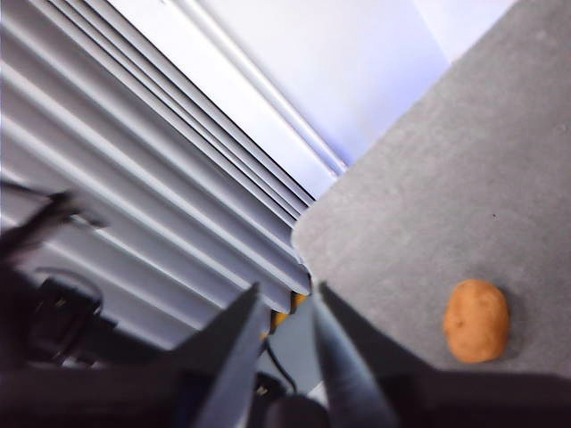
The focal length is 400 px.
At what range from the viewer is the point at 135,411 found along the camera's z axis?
0.173ft

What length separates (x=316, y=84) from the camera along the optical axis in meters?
1.162

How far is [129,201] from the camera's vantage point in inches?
49.74

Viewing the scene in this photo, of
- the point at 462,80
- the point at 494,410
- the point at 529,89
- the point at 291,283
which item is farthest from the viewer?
the point at 291,283

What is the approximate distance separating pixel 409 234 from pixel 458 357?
212mm

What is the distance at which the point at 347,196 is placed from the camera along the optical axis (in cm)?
74.6

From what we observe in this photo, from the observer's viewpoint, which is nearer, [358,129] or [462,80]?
[462,80]

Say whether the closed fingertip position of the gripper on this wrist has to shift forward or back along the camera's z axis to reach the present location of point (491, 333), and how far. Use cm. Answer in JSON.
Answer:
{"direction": "forward", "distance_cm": 26.5}

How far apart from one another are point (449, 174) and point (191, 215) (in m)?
0.969

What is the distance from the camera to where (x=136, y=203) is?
127.3 cm

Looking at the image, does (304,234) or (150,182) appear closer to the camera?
(304,234)

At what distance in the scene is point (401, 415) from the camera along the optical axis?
65 millimetres

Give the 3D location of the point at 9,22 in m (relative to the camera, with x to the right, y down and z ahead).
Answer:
(-0.704, -0.473, 0.991)

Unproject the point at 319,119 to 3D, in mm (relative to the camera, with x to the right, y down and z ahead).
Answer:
(84, -286, 1238)

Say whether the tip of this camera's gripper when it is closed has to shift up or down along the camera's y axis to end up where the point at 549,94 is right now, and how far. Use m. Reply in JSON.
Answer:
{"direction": "up", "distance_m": 0.193}

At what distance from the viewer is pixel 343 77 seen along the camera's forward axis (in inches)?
45.25

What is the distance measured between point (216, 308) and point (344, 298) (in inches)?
40.68

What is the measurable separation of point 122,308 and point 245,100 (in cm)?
81.6

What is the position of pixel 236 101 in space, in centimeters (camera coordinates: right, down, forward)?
(-16.5, -33.0, 118.9)

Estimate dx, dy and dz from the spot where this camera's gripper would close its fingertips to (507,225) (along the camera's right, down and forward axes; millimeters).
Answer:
(263, -11, 362)

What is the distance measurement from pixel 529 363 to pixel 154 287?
4.085 feet

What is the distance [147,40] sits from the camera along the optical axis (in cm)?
107.8

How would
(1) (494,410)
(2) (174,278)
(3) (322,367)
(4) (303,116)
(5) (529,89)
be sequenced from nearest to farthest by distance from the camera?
(1) (494,410)
(3) (322,367)
(5) (529,89)
(4) (303,116)
(2) (174,278)

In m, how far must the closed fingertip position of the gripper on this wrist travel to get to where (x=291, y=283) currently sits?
1.509

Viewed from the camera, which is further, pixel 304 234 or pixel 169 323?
pixel 169 323

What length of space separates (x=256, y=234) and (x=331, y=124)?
512 millimetres

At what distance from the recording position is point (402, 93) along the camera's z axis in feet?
3.884
